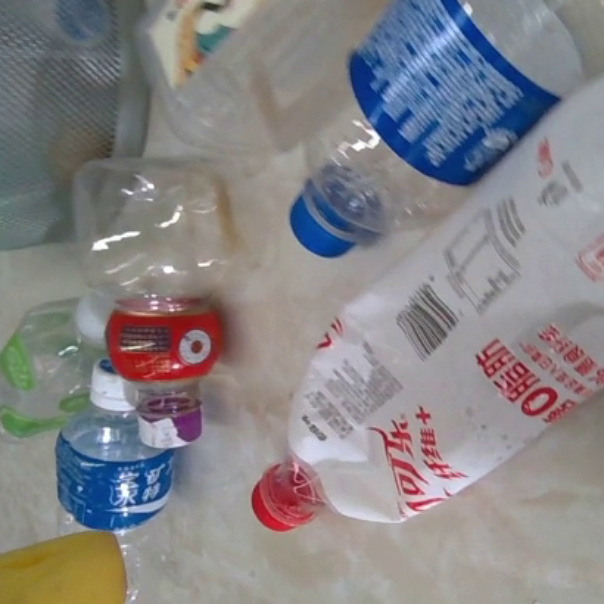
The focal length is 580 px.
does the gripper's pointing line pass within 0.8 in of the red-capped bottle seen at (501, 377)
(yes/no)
No.

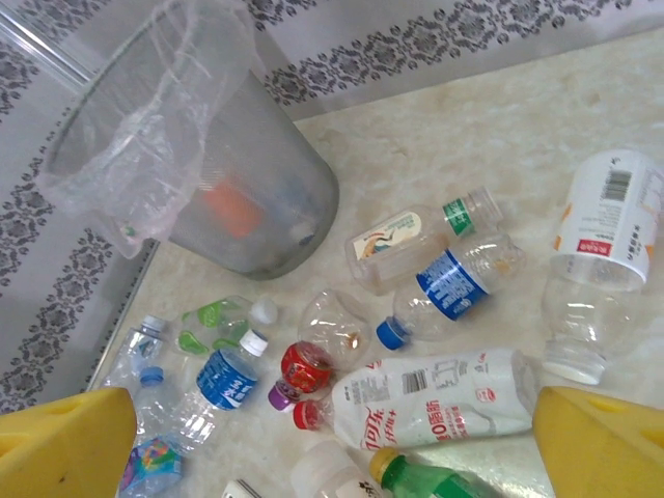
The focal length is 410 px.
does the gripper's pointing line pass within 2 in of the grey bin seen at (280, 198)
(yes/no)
No.

